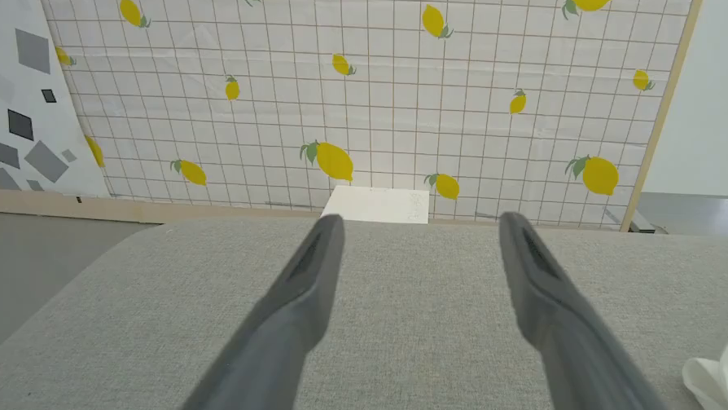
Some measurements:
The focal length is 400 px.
Out of the spot at (708, 376) and the spot at (289, 205), which is closer in? Answer: the spot at (708, 376)
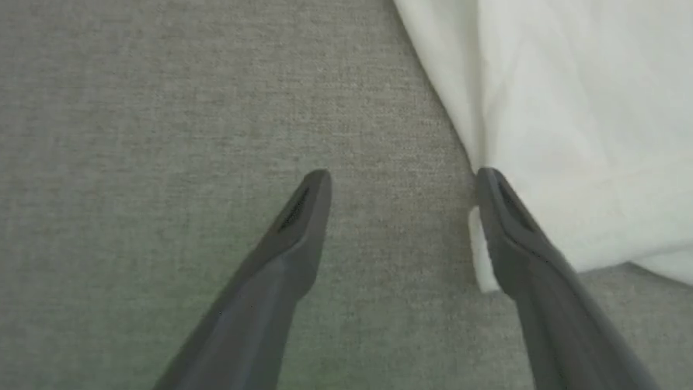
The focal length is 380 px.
Out of the spot at (325, 360) and the spot at (633, 42), which is closer in? Answer: the spot at (325, 360)
